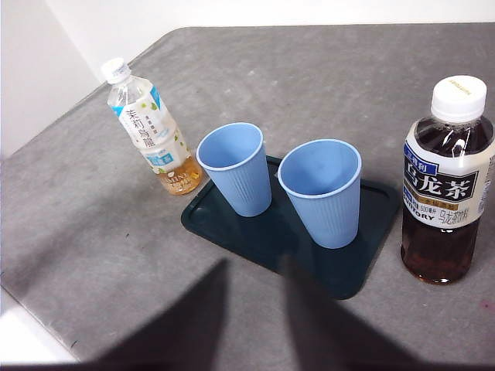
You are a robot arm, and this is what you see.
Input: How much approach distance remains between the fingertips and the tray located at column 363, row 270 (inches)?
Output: 8.4
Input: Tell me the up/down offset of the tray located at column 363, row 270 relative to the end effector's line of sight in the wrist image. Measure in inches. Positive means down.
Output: +6.0
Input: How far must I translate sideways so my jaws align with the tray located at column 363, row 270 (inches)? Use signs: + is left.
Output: -4.7
